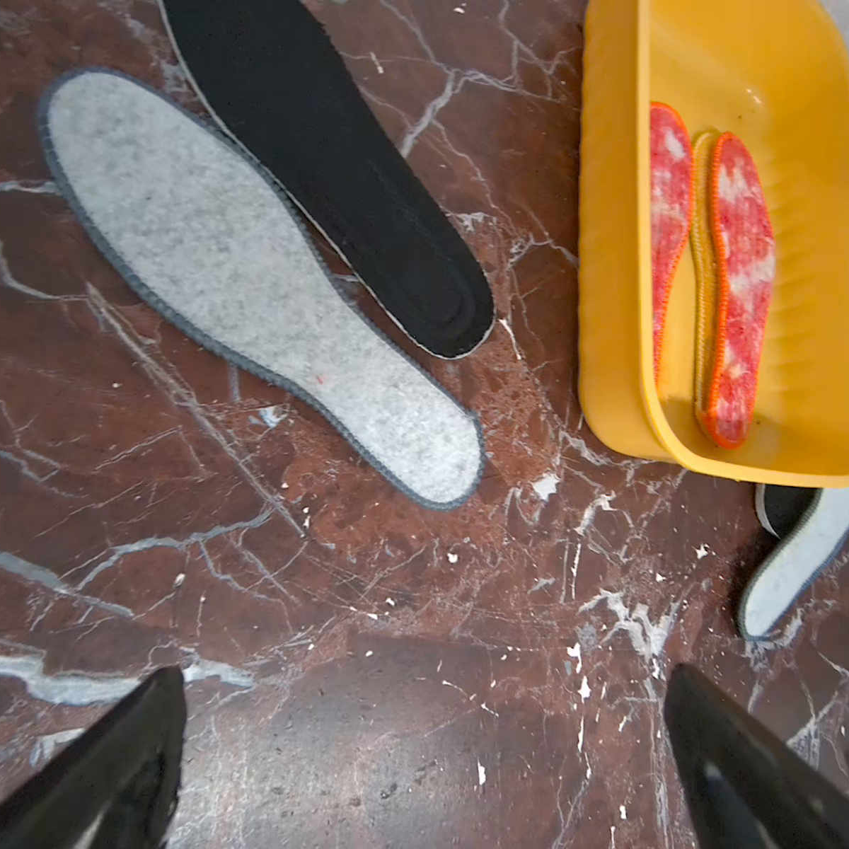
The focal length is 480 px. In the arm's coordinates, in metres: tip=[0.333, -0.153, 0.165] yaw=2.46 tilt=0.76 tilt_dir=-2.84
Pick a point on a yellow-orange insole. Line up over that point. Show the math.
Yellow-orange insole: pixel (704, 243)
Where the gripper would land: (282, 576)
Gap right in the image ≈ 0.306 m
Gap up in the image ≈ 0.216 m
Image right, in the arm's axes = (cos(yaw), sin(yaw)) = (cos(2.46), sin(2.46)) = (-0.777, 0.630)
Image up, in the arm's axes = (-sin(yaw), cos(yaw)) = (-0.630, -0.777)
Move = gap right · image right + gap up · image up = 0.306 · (-0.777, 0.630) + 0.216 · (-0.630, -0.777) = (-0.374, 0.025) m
Goal = tip + move = (0.333, -0.153) + (-0.374, 0.025) = (-0.041, -0.128) m
Distance to move = √((-0.374)² + 0.025²) = 0.375 m
Lined up to begin with (within 0.02 m)? 0.375 ≥ 0.02, so no
